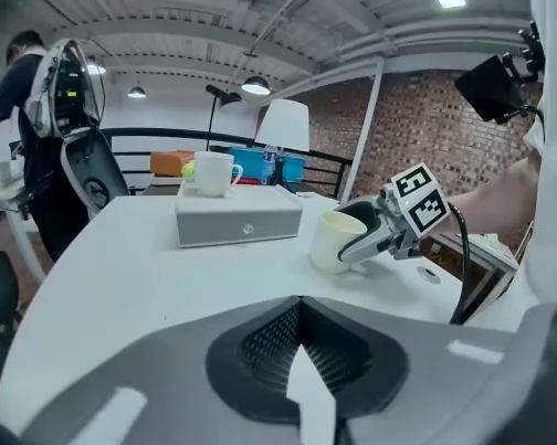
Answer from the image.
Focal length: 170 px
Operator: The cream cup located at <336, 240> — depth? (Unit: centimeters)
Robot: Its depth is about 24.8 cm.
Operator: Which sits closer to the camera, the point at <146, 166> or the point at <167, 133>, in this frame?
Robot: The point at <167, 133> sits closer.
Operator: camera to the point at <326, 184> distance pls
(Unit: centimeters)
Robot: Roughly 270.8 cm.
